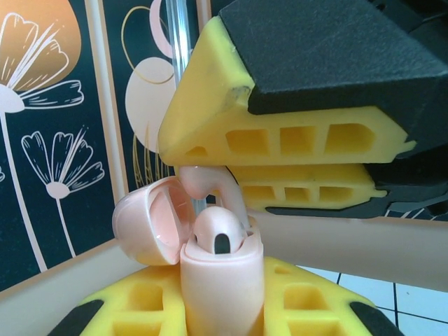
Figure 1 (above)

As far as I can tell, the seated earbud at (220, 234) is 2.6 in from the camera.
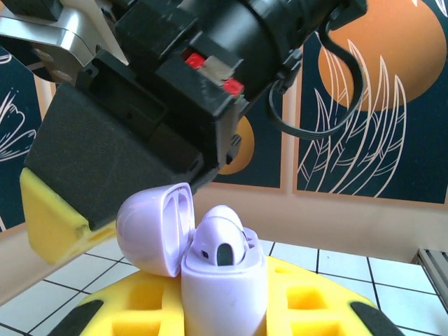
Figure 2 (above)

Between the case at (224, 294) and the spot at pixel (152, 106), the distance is 3.1 in.
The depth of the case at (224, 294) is 2.3 in.
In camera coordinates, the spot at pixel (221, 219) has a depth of 2.7 in.
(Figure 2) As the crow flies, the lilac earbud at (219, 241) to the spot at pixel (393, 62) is 25.6 in.
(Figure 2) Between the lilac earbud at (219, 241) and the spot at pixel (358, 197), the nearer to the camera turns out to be the lilac earbud at (219, 241).
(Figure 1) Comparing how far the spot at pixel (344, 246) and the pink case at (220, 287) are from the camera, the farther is the spot at pixel (344, 246).
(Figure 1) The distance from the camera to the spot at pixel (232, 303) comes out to 2.4 in.
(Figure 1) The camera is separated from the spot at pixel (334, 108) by 2.2 in.
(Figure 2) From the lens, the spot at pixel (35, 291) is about 19.8 in away.
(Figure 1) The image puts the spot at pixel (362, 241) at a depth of 25.0 in.
